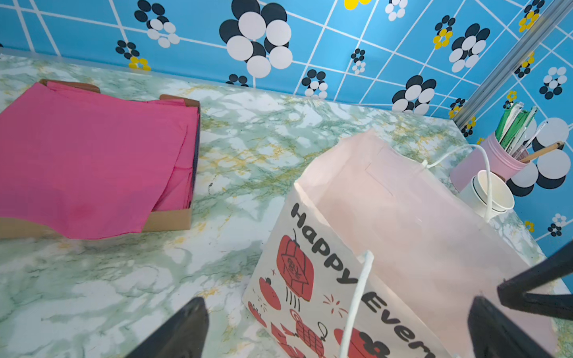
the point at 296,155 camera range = 568 mm
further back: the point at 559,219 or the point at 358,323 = The point at 559,219
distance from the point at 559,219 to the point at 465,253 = 646 mm
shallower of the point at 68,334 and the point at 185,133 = The point at 68,334
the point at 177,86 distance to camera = 593 mm
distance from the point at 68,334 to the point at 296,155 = 389 mm
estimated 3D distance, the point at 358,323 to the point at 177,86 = 558 mm
